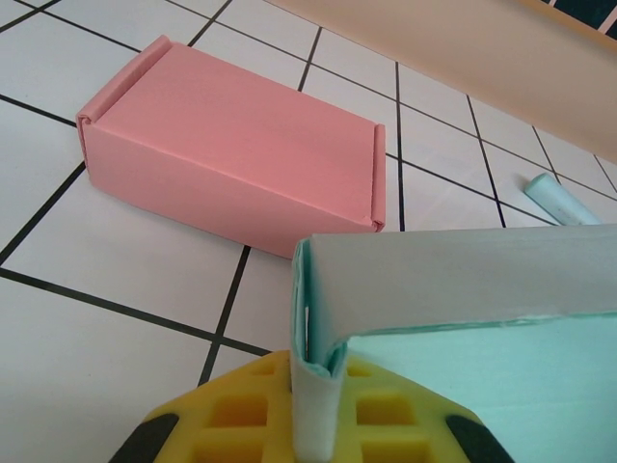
Which is the far one, the finished pink box located at (208, 145) or the paper box located at (497, 318)? Reply in plain English.
Of the finished pink box located at (208, 145) and the paper box located at (497, 318), the more distant from the viewpoint is the finished pink box.
Quick question, how long is the finished pink box located at (208, 145)? (Unit: inches) Reply in plain English.
Measured along its longest side, the finished pink box located at (208, 145) is about 6.1 inches.
